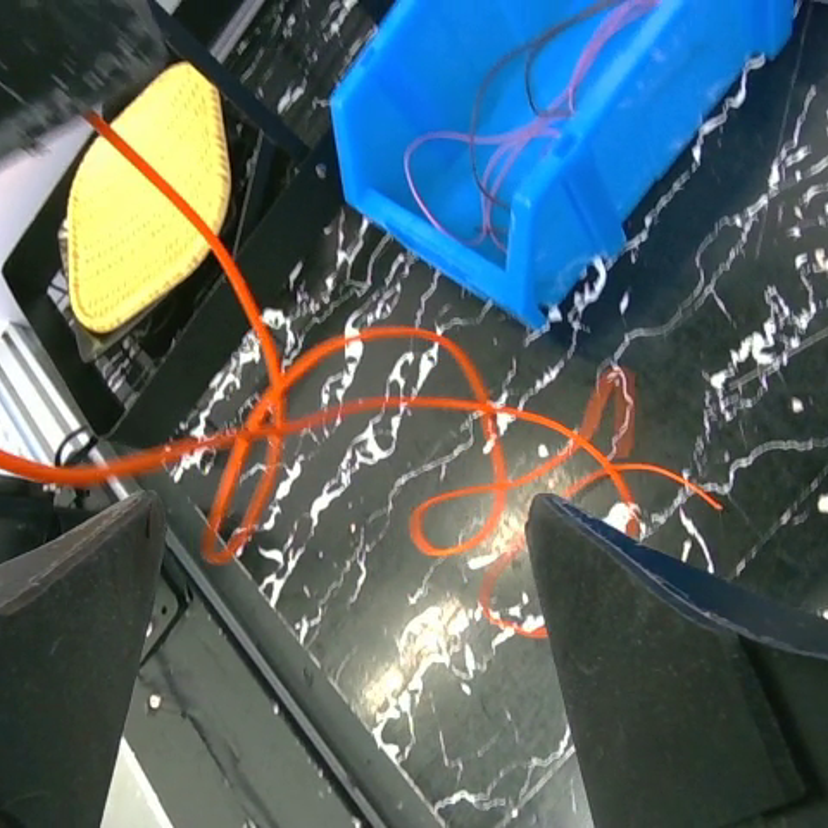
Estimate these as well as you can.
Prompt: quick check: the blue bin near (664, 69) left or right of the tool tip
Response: right

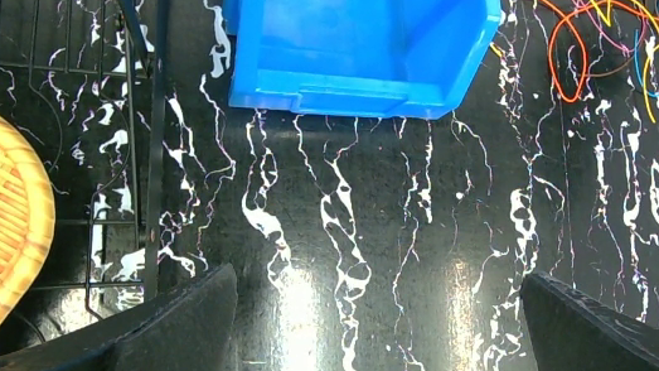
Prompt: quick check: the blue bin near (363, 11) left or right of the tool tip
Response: left

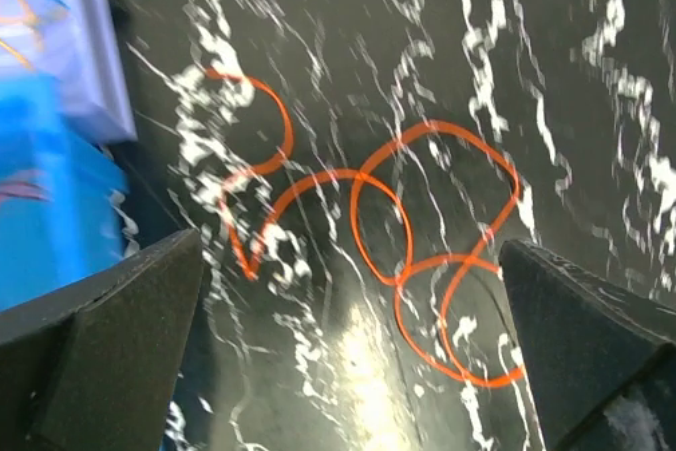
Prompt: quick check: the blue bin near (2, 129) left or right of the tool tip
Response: left

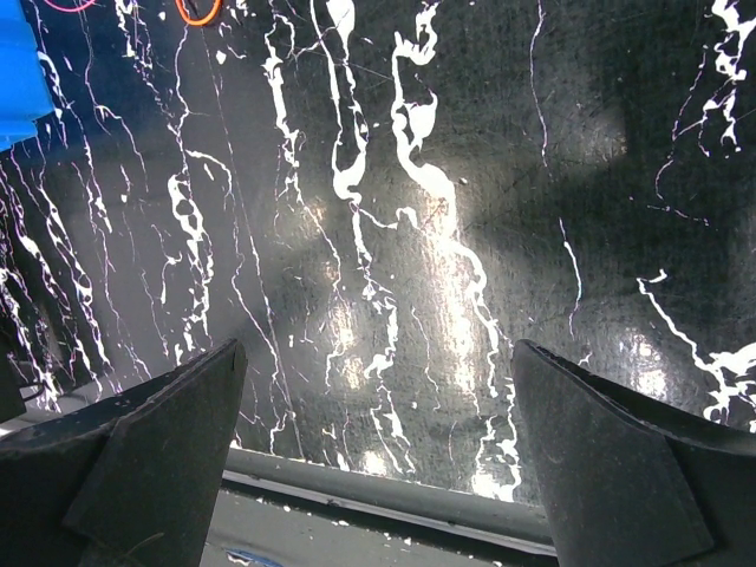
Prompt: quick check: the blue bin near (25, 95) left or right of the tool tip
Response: left

